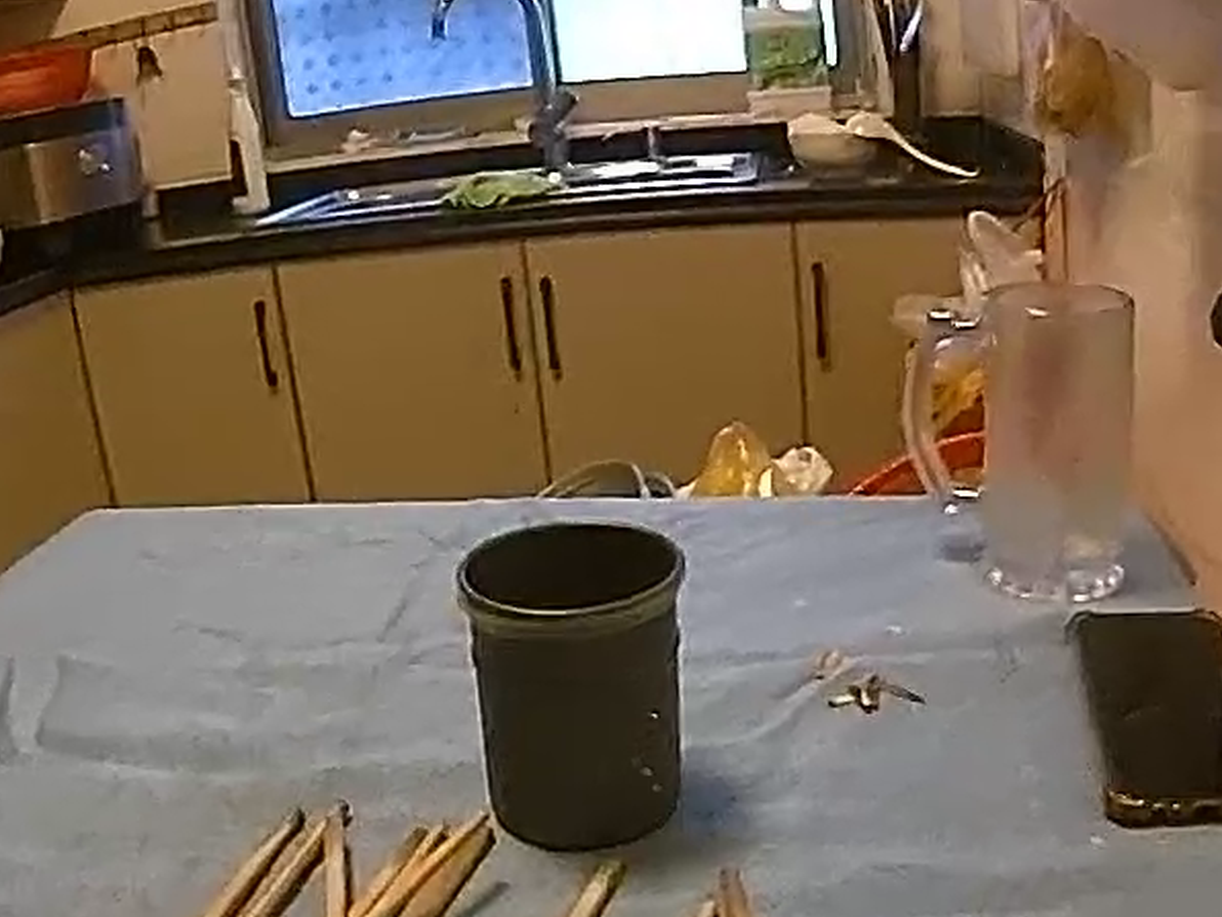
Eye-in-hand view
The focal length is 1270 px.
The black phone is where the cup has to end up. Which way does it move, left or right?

right

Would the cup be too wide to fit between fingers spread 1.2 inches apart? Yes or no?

yes

